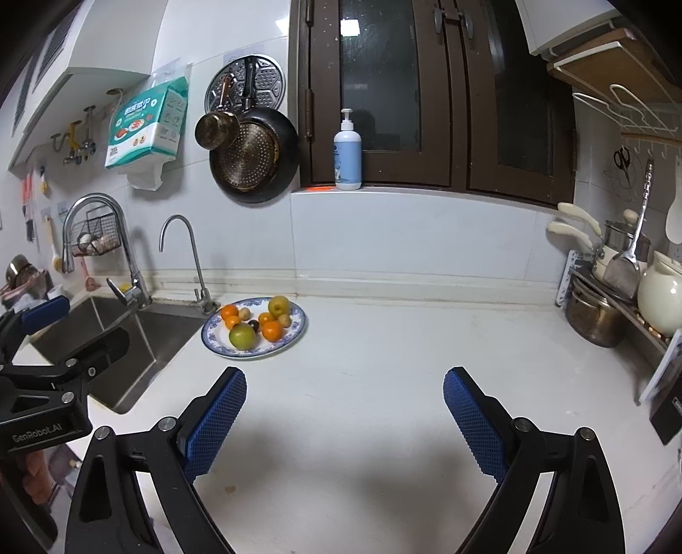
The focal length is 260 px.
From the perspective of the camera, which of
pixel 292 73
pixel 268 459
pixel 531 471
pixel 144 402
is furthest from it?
pixel 292 73

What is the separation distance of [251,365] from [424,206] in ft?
1.50

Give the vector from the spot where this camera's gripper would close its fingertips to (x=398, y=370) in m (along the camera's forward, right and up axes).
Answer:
(0.269, 0.083, -0.086)

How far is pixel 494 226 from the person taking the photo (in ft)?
1.68

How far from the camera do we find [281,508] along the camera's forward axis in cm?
20.0

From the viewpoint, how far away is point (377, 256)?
0.58 m

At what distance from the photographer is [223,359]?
416 mm

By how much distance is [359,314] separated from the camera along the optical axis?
0.55 metres

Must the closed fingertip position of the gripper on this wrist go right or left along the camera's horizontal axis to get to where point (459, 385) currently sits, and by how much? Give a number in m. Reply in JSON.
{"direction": "right", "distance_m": 0.046}

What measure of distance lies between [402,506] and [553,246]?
65.2 cm

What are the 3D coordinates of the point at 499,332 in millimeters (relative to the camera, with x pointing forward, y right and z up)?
(474, 320, -82)

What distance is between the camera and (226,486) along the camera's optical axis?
0.21 metres

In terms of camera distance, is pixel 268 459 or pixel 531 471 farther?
pixel 268 459

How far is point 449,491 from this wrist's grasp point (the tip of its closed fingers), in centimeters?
22.9

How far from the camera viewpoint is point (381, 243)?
56.7cm

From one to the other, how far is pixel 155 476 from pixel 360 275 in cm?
57.8

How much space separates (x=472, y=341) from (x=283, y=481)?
1.311ft

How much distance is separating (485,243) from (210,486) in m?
0.67

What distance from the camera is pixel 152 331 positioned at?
55.3 centimetres

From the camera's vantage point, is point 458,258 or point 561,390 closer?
point 561,390

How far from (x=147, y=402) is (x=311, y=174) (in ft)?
1.90

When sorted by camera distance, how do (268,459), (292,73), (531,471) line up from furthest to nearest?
(292,73) > (268,459) > (531,471)

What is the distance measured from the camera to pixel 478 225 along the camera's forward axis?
51.7cm

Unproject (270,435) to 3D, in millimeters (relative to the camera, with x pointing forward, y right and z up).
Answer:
(288, -94, -180)

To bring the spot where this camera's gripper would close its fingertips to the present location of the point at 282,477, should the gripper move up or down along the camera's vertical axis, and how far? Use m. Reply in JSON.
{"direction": "down", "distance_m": 0.170}

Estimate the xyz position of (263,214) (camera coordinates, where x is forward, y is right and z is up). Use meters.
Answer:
(0.564, -0.188, 0.181)
